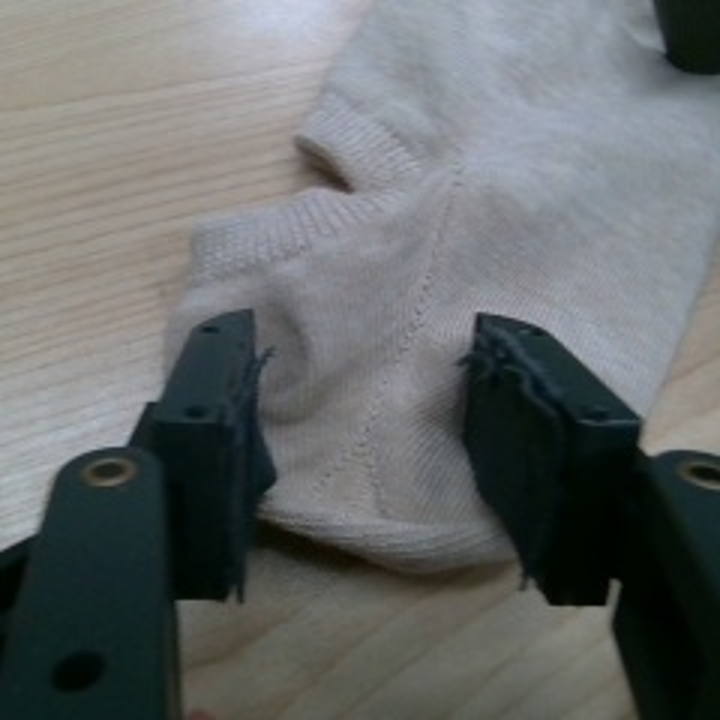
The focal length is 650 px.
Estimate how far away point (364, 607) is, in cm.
10.0
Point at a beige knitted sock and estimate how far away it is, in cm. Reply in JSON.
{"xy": [541, 160], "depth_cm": 10.8}
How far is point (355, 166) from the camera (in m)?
0.113
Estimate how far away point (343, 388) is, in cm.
9.6
